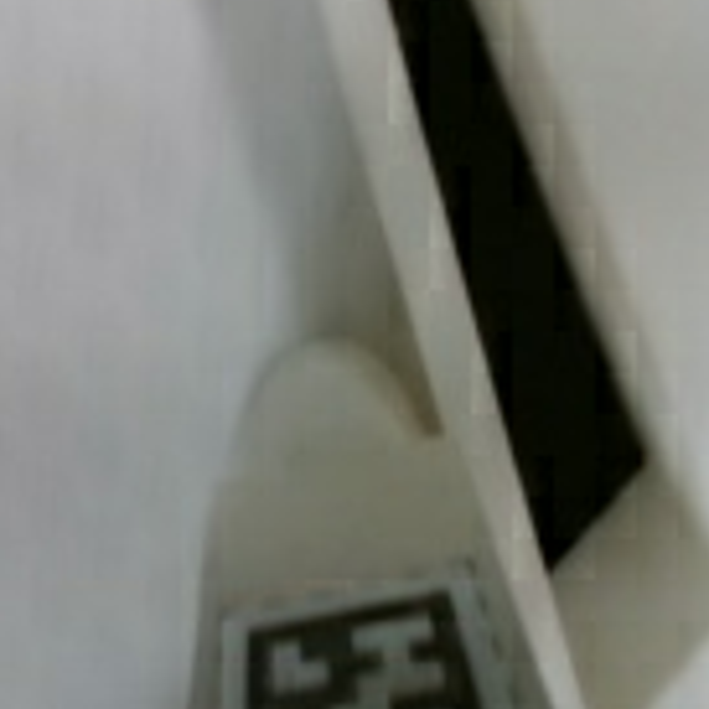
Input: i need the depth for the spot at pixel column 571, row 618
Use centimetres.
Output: Roughly 11.6 centimetres from the viewpoint.
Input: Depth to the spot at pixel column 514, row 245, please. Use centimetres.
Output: Roughly 12.2 centimetres from the viewpoint.
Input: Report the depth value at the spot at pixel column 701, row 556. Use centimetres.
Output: Estimated at 11.1 centimetres.
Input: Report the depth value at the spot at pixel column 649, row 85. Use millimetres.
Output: 96 millimetres or so.
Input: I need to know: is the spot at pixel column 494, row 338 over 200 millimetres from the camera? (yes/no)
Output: No
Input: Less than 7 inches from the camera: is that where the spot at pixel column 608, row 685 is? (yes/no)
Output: Yes
